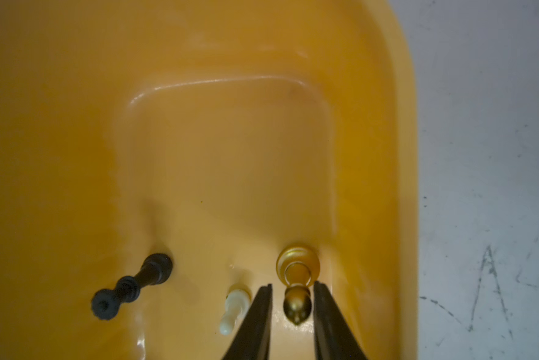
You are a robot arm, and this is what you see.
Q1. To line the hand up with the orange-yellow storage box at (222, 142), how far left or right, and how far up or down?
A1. About 0.042 m left and 0.050 m up.

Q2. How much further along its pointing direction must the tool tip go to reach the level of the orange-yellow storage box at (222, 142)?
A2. Approximately 0.058 m.

